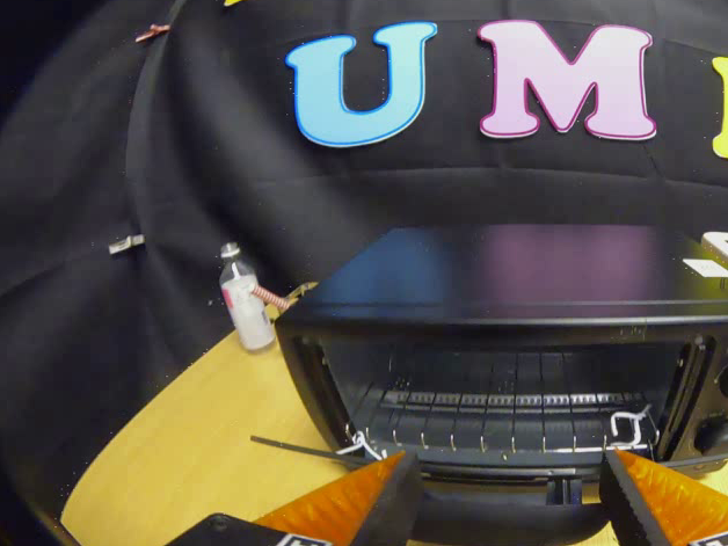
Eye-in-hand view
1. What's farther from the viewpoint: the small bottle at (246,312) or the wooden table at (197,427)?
the small bottle
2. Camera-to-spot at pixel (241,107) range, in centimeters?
76.2 cm
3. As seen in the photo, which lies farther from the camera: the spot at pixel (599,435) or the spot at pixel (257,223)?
the spot at pixel (257,223)
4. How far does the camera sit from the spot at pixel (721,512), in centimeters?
4.5 cm
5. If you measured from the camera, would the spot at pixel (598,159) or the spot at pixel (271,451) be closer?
the spot at pixel (271,451)
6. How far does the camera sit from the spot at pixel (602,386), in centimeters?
26.7 cm
